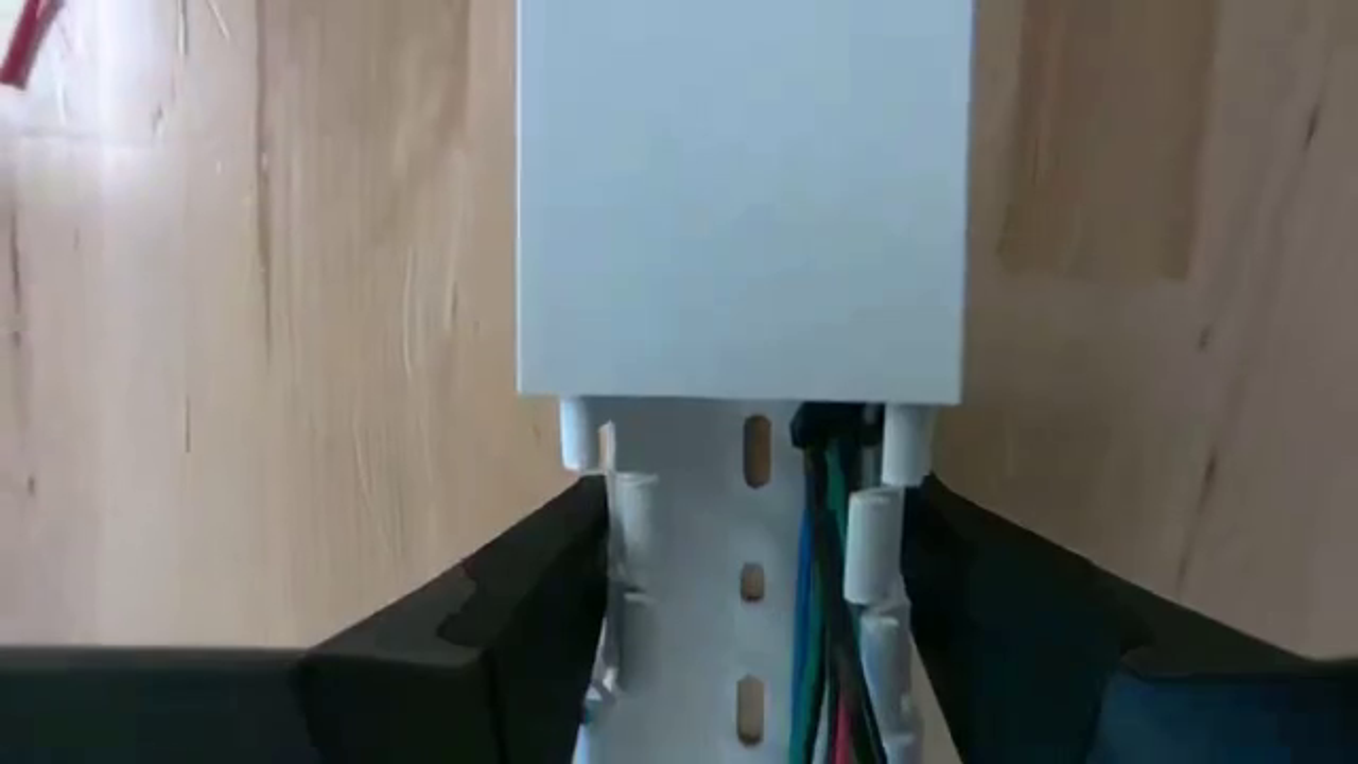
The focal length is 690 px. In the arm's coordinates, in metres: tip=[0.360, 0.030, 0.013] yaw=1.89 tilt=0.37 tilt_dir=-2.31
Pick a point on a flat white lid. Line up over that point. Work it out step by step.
Flat white lid: pixel (741, 192)
Going straight down, the gripper lands at: (748, 507)
Error right in the image ≈ 0.003 m
Error up in the image ≈ 0.041 m
Image right, in the arm's axes = (cos(yaw), sin(yaw)) = (cos(1.89), sin(1.89)) = (-0.314, 0.949)
Image up, in the arm's axes = (-sin(yaw), cos(yaw)) = (-0.949, -0.314)
Move = error right × image right + error up × image up = 0.003 × (-0.314, 0.949) + 0.041 × (-0.949, -0.314) = (-0.040, -0.010) m
Goal = tip + move = (0.360, 0.030) + (-0.040, -0.010) = (0.320, 0.020) m
Length of the move = √((-0.040)² + (-0.010)²) = 0.041 m
Lined up before the move (within 0.02 m)? 0.041 ≥ 0.02, so no
